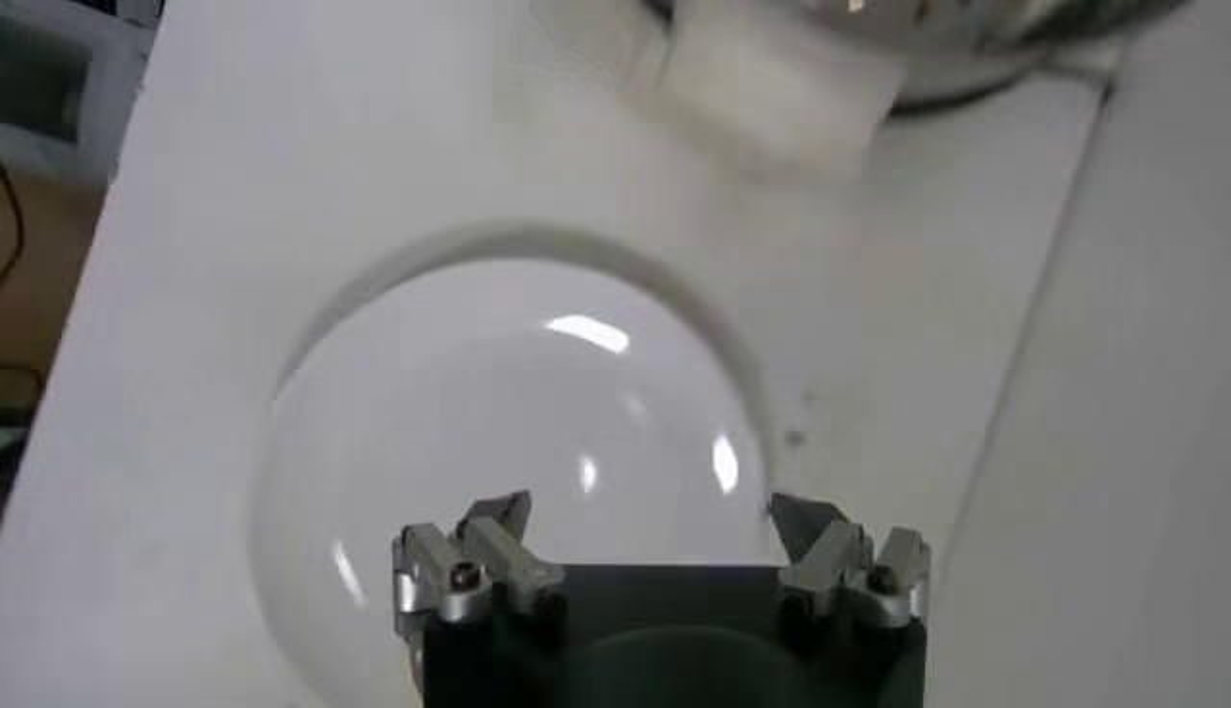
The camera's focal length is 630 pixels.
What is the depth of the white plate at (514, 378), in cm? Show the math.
Actual size ≈ 30.3 cm
Opposite edges: (250, 555), (723, 370)
Apparent size = sqrt((723 - 250)^2 + (555 - 370)^2) = 508 px
Depth = focal length * actual size / apparent size = 630 * 30.3 / 508 = 37.6 cm
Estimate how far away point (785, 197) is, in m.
0.419
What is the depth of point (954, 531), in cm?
46.6
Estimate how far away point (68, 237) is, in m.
0.773
